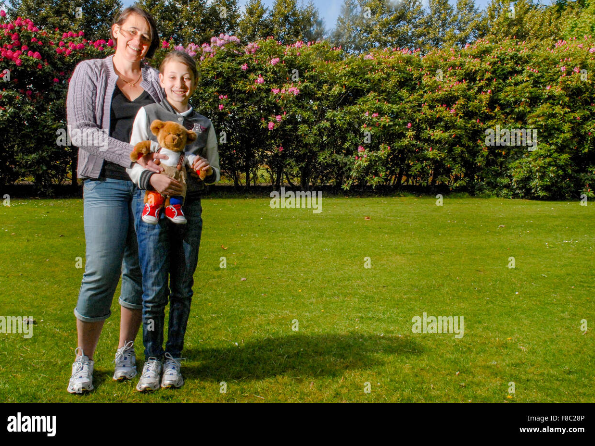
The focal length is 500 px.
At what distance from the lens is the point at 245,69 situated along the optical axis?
15.4 metres

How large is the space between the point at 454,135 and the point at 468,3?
27896 mm

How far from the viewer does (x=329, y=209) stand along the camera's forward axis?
1261 centimetres

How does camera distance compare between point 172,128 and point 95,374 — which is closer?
point 172,128

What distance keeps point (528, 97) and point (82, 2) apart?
25831mm

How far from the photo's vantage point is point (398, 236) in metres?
8.97

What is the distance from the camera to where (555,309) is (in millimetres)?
5185

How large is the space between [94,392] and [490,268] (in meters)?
5.38

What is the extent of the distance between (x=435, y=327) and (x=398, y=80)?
12.9 metres

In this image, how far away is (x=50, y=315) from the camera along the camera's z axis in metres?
4.69

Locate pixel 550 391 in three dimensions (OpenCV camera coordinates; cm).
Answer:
(172, 115, 339)

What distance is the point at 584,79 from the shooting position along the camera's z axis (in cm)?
1521

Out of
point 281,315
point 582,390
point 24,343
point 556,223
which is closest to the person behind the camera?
point 582,390

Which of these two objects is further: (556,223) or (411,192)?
(411,192)

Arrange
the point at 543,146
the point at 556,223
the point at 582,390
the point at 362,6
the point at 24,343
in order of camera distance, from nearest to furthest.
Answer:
the point at 582,390
the point at 24,343
the point at 556,223
the point at 543,146
the point at 362,6

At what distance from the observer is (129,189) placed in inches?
121

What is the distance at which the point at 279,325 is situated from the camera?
4566 mm

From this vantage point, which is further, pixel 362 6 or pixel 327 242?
pixel 362 6

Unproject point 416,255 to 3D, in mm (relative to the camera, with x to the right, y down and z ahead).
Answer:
(1790, 489, 7483)

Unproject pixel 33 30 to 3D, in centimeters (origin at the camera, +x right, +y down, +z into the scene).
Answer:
(-738, -539, 1386)

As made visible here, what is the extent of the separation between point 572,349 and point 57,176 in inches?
569

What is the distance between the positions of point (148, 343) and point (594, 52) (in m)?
17.5
